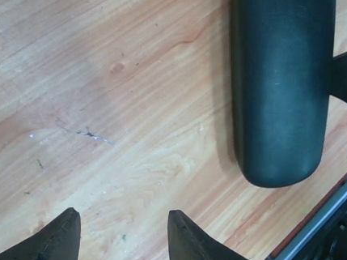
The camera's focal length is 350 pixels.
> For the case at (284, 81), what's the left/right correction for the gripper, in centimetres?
Looks like 10.6 centimetres right.
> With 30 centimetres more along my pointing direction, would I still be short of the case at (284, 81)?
No
